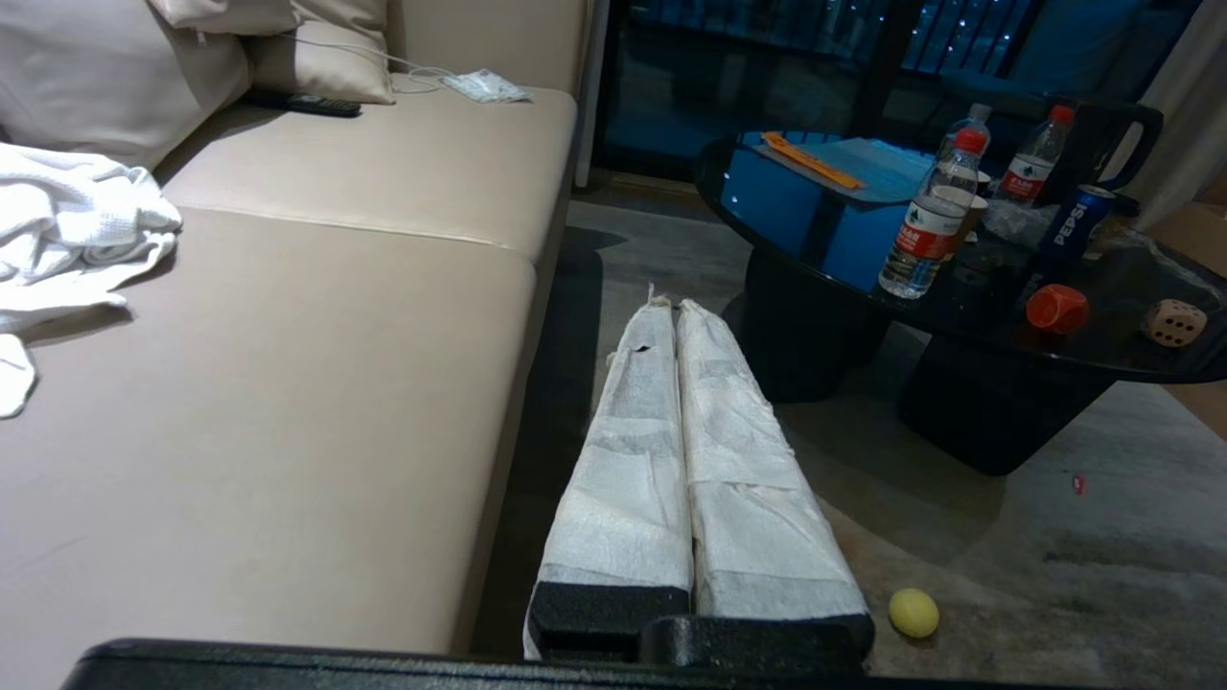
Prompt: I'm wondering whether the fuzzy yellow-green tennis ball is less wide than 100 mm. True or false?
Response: True.

